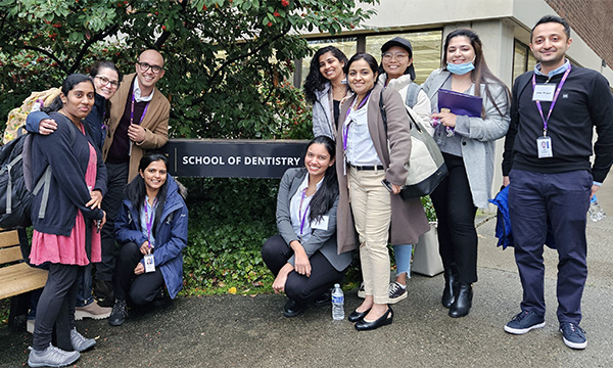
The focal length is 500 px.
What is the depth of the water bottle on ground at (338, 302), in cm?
368.9
